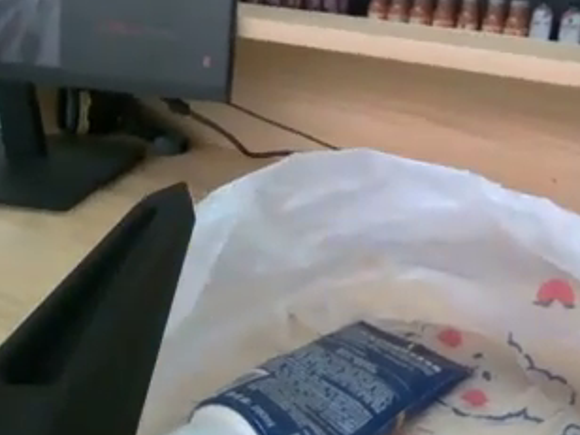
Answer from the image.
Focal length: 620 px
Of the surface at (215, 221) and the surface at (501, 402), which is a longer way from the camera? I think the surface at (501, 402).
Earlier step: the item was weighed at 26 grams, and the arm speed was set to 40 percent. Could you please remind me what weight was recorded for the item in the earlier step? The recorded weight was 26 grams.
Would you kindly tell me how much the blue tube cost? I'm sorry, but I can't tell the tube's price from this photo.
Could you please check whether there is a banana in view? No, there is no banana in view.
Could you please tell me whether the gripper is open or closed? Unclear, only one jaw visible
